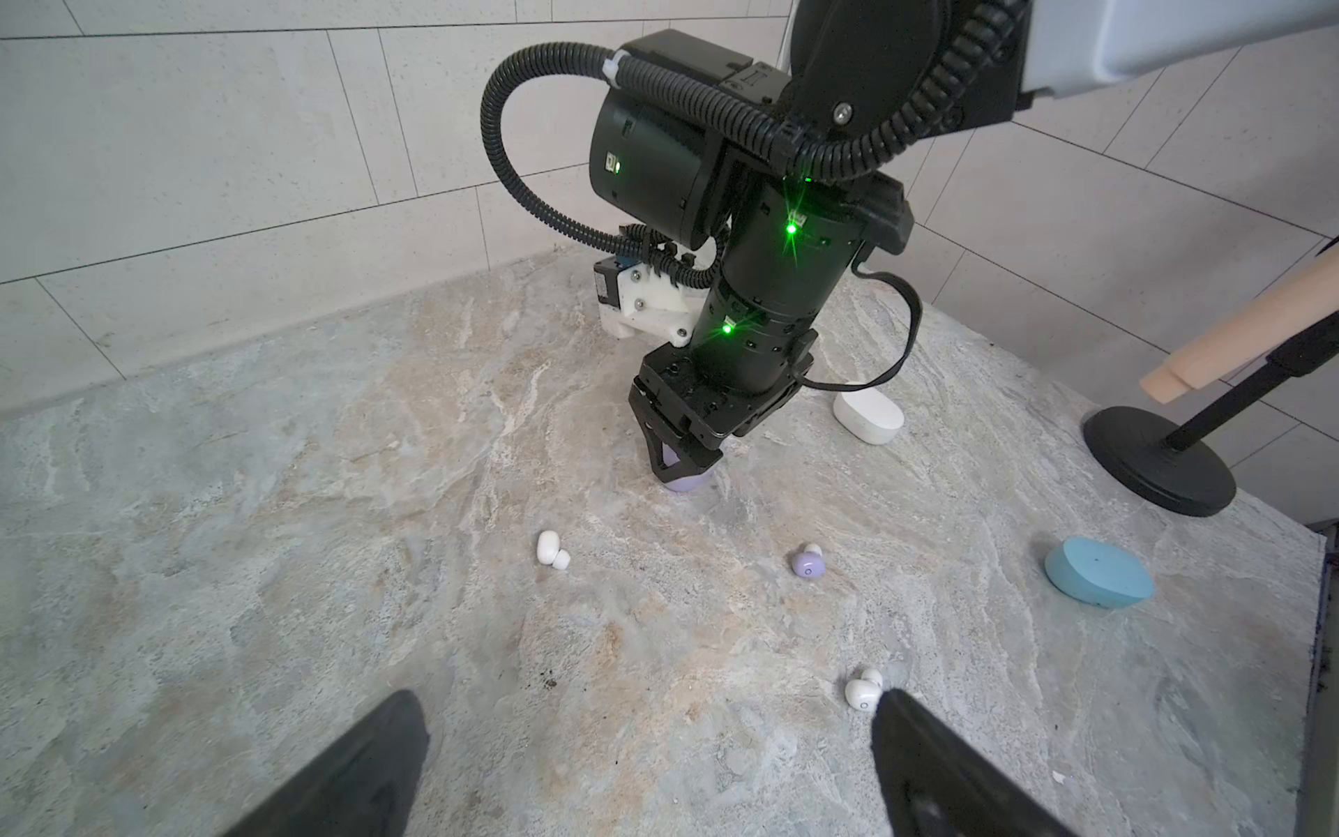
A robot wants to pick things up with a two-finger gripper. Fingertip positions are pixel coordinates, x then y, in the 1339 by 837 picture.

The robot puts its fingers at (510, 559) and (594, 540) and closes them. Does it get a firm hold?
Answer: Yes

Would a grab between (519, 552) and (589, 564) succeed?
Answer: Yes

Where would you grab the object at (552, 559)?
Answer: [[523, 559], [584, 550]]

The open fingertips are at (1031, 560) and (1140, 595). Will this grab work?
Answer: Yes

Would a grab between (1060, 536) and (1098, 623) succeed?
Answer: Yes

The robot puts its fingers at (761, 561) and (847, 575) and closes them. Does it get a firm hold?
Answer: Yes

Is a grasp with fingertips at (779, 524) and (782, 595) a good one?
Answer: No

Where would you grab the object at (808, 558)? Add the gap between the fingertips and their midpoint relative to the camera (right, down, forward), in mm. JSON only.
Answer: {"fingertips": [[801, 528], [808, 599]], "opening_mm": 53, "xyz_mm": [113, 79, 334]}

